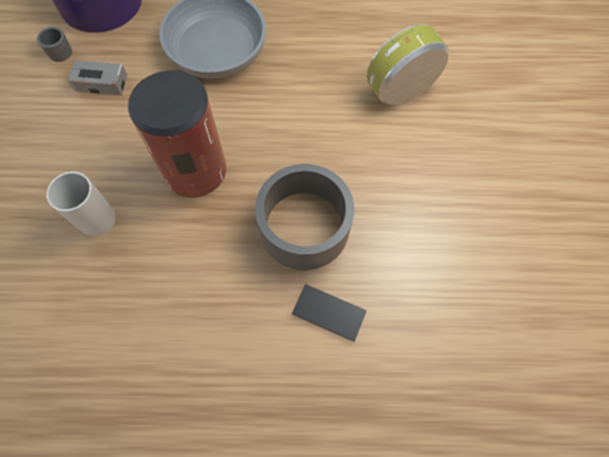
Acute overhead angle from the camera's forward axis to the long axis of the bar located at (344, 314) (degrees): 68
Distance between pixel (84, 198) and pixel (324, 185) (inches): 9.4
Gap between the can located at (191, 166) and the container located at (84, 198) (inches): 2.3
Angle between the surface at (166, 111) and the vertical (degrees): 90
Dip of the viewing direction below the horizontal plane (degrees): 68
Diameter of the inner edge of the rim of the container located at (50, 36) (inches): 1.0
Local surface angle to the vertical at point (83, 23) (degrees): 0
